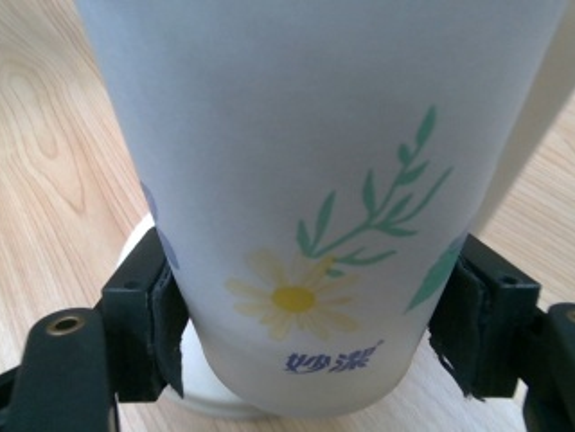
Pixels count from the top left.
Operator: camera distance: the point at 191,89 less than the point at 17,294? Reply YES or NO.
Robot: YES
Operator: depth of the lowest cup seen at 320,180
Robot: 43mm
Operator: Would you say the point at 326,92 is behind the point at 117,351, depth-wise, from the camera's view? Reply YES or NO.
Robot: NO
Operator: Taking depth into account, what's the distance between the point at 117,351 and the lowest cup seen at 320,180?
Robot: 47mm
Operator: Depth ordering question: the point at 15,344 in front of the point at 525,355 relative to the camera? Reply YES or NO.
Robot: NO
